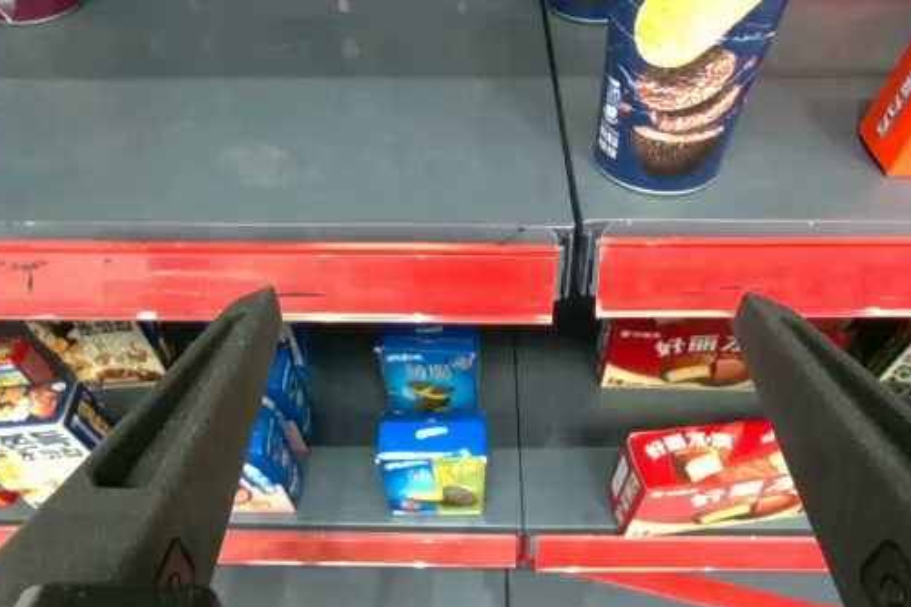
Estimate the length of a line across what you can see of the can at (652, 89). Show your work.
Physical size ~ 6.9 cm
Endpoints: (603, 84), (743, 100)
Size in the image = sqrt((743 - 603)**2 + (100 - 84)**2) = 141 px
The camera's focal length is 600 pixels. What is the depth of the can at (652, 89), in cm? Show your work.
Distance = focal length * physical size / size in the image = 600 * 6.9 / 141 = 29.4 cm
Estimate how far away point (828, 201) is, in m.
0.315
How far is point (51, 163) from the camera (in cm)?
32.4
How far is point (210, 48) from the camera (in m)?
0.405
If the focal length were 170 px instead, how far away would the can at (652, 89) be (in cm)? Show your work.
Distance = focal length * physical size / size in the image = 170 * 6.9 / 141 = 8.3 cm
